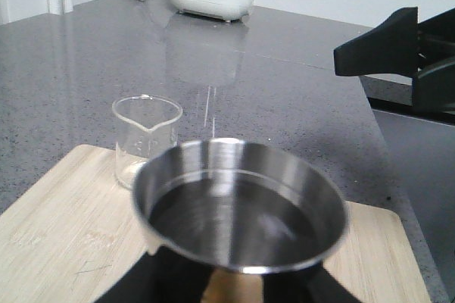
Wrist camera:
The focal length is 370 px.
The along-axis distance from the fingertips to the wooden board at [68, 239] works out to 4 in.
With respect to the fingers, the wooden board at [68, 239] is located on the left.
